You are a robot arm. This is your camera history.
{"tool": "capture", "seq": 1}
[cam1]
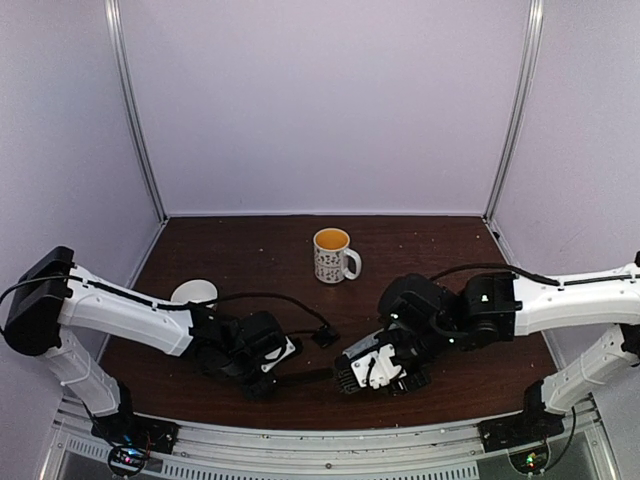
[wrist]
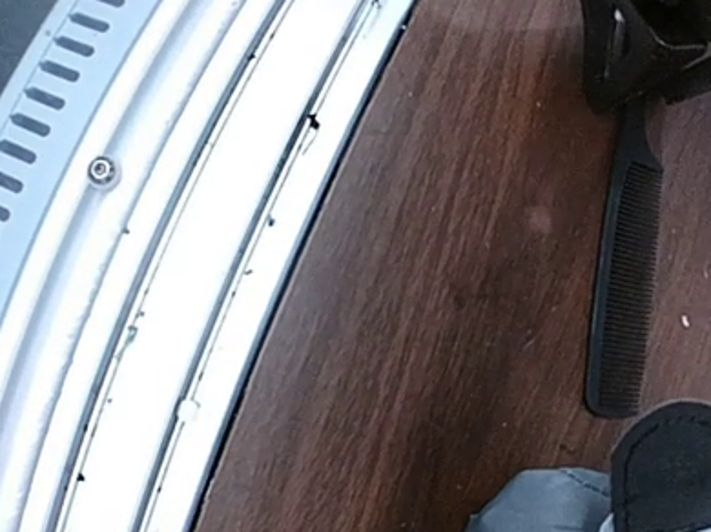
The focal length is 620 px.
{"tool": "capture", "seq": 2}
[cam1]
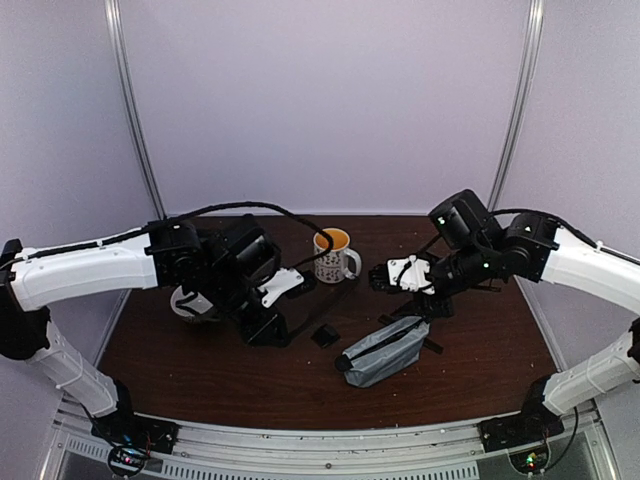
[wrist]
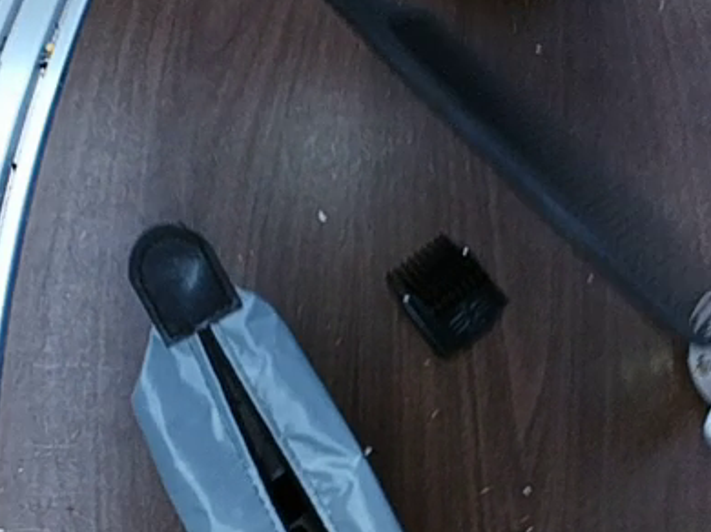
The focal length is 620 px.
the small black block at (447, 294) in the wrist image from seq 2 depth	31 cm.
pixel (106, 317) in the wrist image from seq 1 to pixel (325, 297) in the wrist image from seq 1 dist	8 cm.
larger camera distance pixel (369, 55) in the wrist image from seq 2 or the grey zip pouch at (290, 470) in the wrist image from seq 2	Pixel (369, 55) in the wrist image from seq 2.
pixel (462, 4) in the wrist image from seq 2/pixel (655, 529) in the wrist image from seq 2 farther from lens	Pixel (462, 4) in the wrist image from seq 2.
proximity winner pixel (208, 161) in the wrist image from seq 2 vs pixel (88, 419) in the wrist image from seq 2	Pixel (88, 419) in the wrist image from seq 2.
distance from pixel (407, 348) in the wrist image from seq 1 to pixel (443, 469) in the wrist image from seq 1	5 cm.
